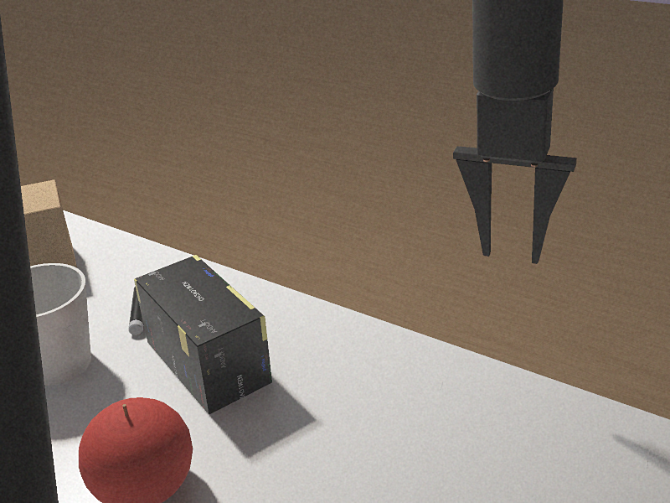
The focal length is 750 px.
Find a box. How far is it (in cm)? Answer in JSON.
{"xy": [204, 332], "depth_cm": 60.7}
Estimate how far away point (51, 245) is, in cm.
78.7
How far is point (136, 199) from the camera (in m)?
2.608
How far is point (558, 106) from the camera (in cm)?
317.1
